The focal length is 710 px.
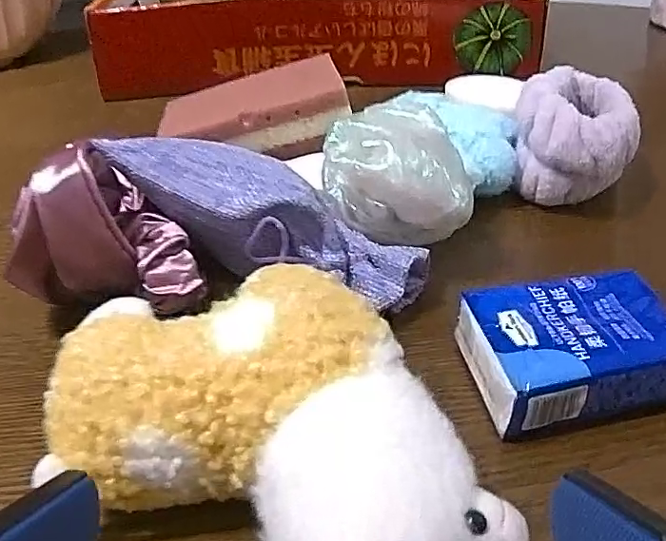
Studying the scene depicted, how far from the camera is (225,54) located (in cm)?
48.4

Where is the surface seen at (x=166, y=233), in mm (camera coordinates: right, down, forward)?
(-61, -14, 257)

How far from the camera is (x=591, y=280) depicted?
25.5 centimetres

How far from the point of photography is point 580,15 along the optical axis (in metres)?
0.73

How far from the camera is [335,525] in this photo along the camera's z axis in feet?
0.49

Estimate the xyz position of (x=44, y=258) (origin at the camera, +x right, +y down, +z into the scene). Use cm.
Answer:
(-10.6, -0.5, 24.8)

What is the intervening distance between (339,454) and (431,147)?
0.16 metres

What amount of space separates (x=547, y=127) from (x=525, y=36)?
0.19m

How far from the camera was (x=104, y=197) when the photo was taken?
0.26 metres

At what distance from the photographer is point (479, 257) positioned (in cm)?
31.9

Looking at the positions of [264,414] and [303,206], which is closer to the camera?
[264,414]

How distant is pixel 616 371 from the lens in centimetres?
21.7

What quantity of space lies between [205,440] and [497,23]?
1.312 feet

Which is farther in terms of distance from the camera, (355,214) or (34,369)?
(355,214)

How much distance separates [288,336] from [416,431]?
0.137ft

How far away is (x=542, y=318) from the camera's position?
0.24 meters

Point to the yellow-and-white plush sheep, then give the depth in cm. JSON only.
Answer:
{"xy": [275, 428], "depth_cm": 17.6}

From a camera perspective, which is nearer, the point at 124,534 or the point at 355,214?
the point at 124,534
